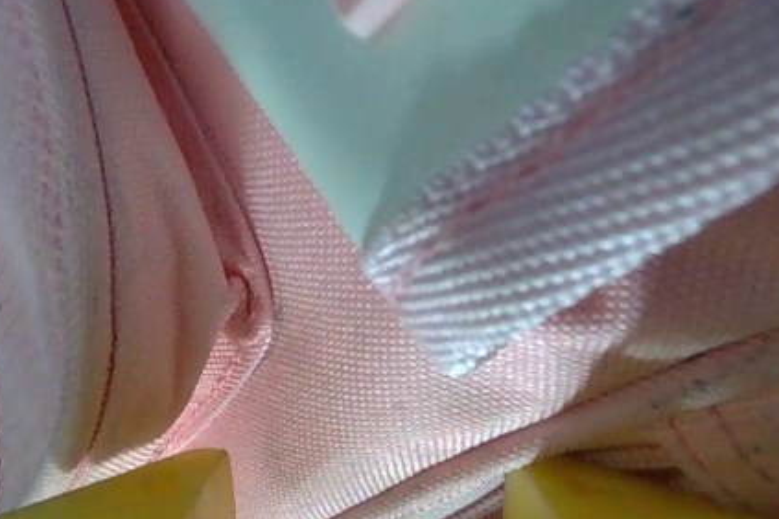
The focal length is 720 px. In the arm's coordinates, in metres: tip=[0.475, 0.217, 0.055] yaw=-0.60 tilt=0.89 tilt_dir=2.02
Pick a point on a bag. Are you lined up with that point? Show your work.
Bag: at (72, 271)
Spot straight below the gripper: (401, 473)
Gap right in the image ≈ -0.026 m
Gap up in the image ≈ 0.029 m
Image right, in the arm's axes = (cos(yaw), sin(yaw)) = (cos(-0.60), sin(-0.60)) = (0.825, -0.565)
Image up, in the arm's axes = (-sin(yaw), cos(yaw)) = (0.565, 0.825)
Move = gap right × image right + gap up × image up = -0.026 × (0.825, -0.565) + 0.029 × (0.565, 0.825) = (-0.005, 0.039) m
Goal = tip + move = (0.475, 0.217) + (-0.005, 0.039) = (0.470, 0.256) m
Length of the move = √((-0.005)² + 0.039²) = 0.039 m
Lined up (within 0.02 m)? 0.039 ≥ 0.02, so no
